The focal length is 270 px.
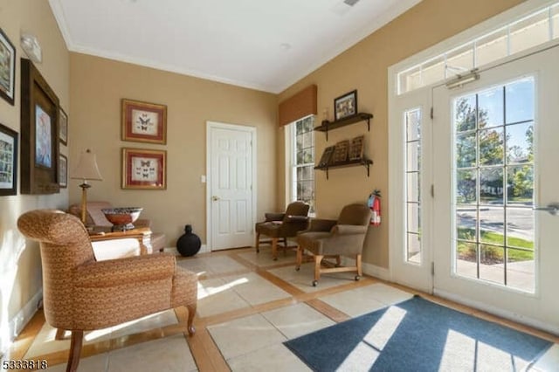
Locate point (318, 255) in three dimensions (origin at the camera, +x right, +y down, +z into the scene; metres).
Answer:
(0.43, 0.76, 2.95)

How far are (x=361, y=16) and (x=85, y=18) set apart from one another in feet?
10.5

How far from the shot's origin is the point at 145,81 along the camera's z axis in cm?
415

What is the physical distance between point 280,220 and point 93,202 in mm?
2727

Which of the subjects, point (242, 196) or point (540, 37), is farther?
point (242, 196)

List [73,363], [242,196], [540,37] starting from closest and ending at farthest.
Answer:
[73,363] < [540,37] < [242,196]

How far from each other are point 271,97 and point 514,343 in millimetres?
4775

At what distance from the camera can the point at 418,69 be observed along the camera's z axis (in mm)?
2840

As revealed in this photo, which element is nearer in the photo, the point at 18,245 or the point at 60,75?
the point at 18,245

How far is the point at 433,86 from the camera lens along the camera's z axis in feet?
8.64

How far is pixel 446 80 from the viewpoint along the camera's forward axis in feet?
8.27

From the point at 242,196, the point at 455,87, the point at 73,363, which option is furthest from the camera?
the point at 242,196

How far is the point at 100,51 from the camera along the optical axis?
381 cm

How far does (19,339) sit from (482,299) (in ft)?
11.6

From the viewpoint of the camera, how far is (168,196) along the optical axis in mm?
4281

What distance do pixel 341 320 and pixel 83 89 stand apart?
14.2 feet

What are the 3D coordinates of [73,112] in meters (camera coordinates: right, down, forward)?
(-2.83, -1.02, 3.71)

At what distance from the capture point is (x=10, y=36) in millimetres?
1829

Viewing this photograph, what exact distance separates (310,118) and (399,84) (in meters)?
1.82

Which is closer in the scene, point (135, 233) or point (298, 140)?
point (135, 233)

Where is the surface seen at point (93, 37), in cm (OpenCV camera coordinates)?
(-242, -194, 351)

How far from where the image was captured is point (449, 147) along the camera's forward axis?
2.50 m

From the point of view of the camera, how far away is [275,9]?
2.97m
